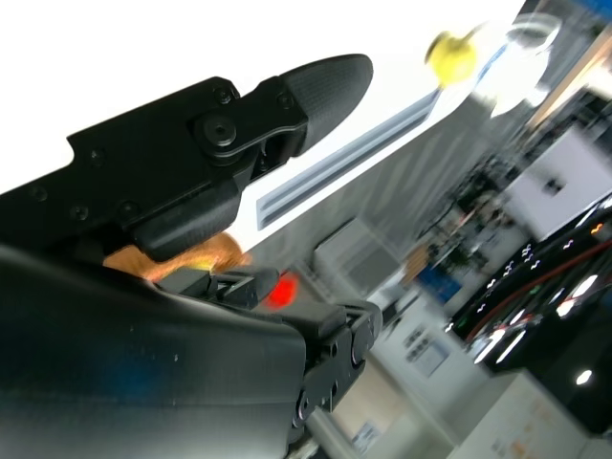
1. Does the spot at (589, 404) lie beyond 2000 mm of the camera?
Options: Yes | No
Yes
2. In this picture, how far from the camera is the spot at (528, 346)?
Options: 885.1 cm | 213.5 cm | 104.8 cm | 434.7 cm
434.7 cm
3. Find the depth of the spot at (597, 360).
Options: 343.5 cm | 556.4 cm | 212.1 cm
343.5 cm
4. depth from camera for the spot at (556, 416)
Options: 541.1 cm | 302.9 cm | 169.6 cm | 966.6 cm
302.9 cm
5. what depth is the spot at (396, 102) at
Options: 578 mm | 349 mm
578 mm
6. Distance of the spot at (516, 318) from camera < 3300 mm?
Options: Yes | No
No
